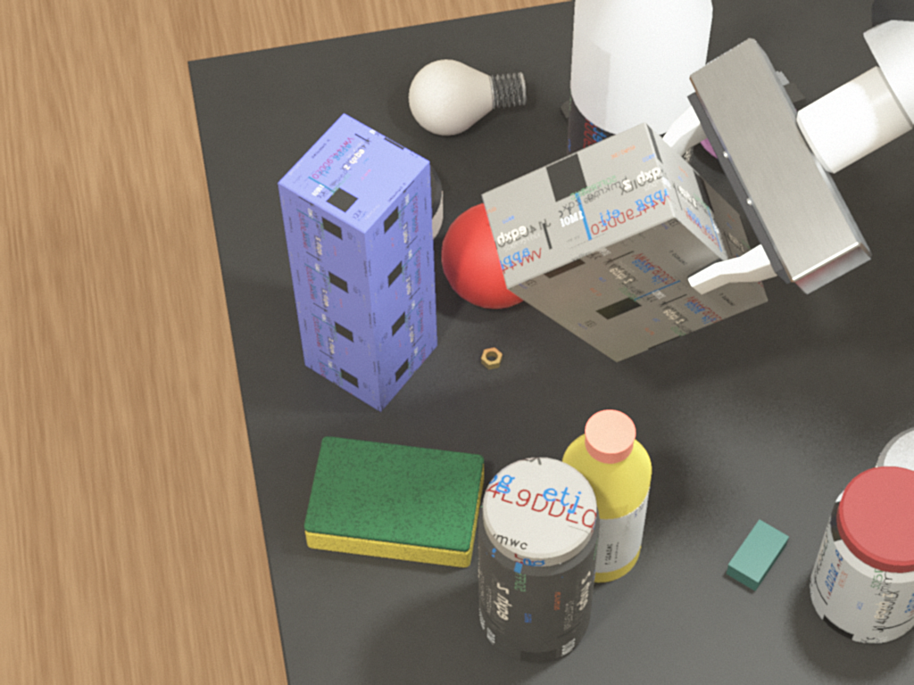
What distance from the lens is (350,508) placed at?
1.292 meters

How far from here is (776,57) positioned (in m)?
1.534

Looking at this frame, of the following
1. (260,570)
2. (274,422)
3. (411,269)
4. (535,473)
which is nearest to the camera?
(535,473)

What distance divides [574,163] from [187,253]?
1.314 m

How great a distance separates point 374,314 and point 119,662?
93.3 cm

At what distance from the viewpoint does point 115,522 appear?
7.084 feet

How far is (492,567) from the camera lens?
46.09 inches

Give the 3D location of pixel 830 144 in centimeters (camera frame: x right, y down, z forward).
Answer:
(21.2, -11.2, 110.7)

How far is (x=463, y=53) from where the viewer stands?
1540 millimetres

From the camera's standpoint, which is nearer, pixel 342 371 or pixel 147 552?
pixel 342 371

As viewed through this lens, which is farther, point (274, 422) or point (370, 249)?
point (274, 422)

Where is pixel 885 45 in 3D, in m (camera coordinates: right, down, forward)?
(0.238, -0.165, 1.083)

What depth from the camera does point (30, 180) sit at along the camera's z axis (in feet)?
7.925

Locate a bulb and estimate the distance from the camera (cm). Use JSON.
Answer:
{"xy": [460, 95], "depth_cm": 145.4}

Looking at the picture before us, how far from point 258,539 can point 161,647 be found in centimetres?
16.1

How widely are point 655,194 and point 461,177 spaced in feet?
1.378

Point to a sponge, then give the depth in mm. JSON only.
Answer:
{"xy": [394, 501], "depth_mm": 1294}

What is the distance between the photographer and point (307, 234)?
123.2cm

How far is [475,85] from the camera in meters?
1.462
